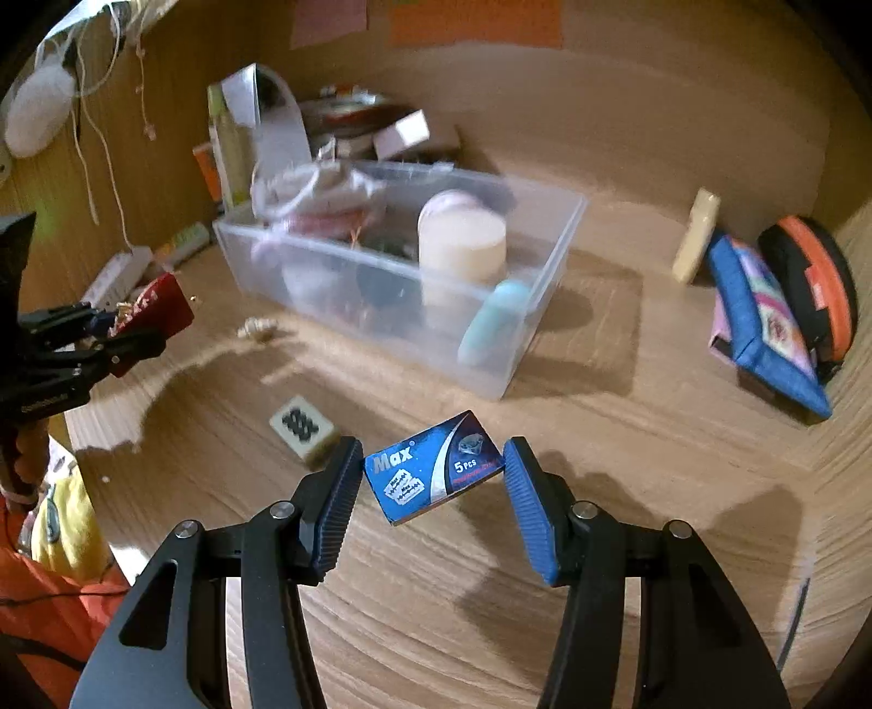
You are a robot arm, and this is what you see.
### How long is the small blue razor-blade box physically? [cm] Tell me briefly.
Along its longest axis, the small blue razor-blade box measures 4.6 centimeters.

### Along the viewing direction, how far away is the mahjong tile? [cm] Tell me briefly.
The mahjong tile is at a depth of 16.4 centimeters.

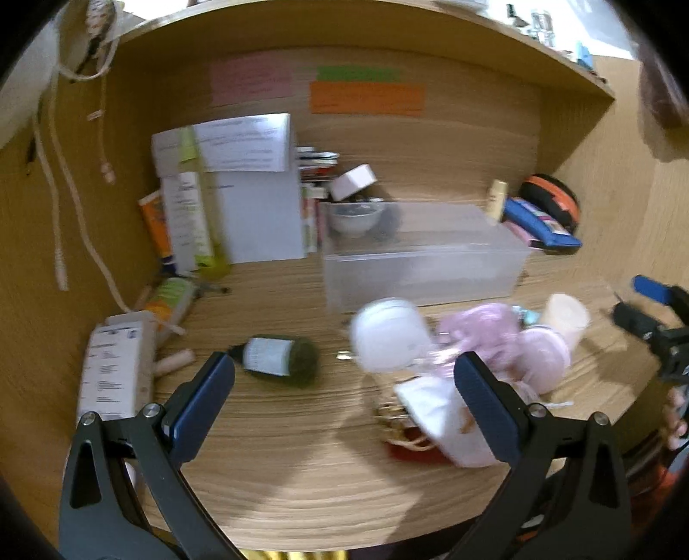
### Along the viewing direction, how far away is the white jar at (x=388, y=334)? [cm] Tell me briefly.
The white jar at (x=388, y=334) is at a depth of 19.8 centimeters.

